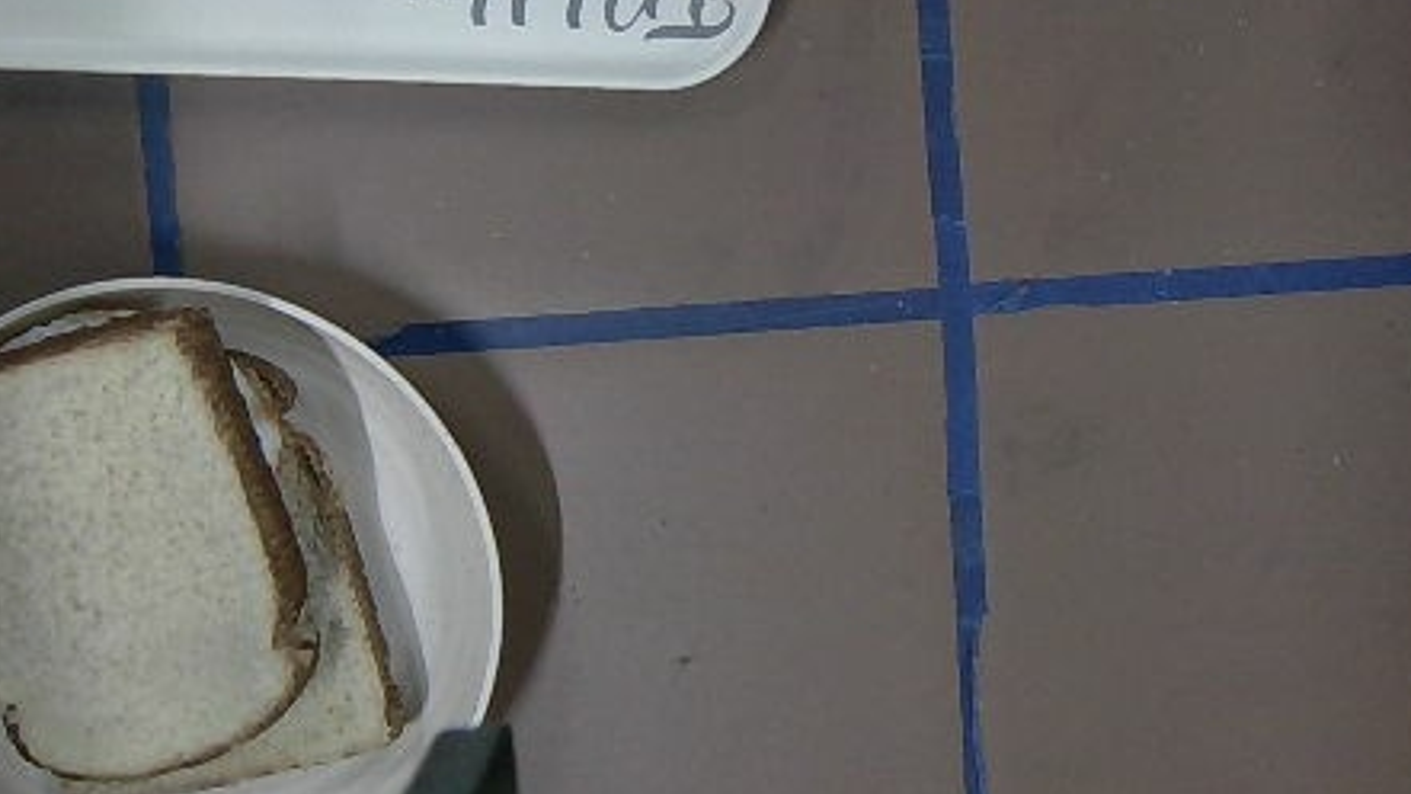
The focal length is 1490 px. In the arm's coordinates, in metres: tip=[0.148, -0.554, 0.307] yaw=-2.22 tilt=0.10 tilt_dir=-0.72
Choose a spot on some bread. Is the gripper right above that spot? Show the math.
Bread: pixel (71, 488)
Spot straight below the gripper: (887, 385)
Gap right in the picture ≈ -0.236 m
Gap up in the picture ≈ -0.018 m
Picture right, in the arm's axes = (cos(yaw), sin(yaw)) = (cos(-2.22), sin(-2.22)) = (-0.605, -0.797)
Picture up, in the arm's axes = (-sin(yaw), cos(yaw)) = (0.797, -0.605)
Move = gap right · picture right + gap up · picture up = -0.236 · (-0.605, -0.797) + (-0.018) · (0.797, -0.605) = (0.128, 0.199) m
Goal = tip + move = (0.148, -0.554) + (0.128, 0.199) = (0.276, -0.355) m
Distance to move = √(0.128² + 0.199²) = 0.237 m
Lined up (within 0.02 m)? 0.237 ≥ 0.02, so no
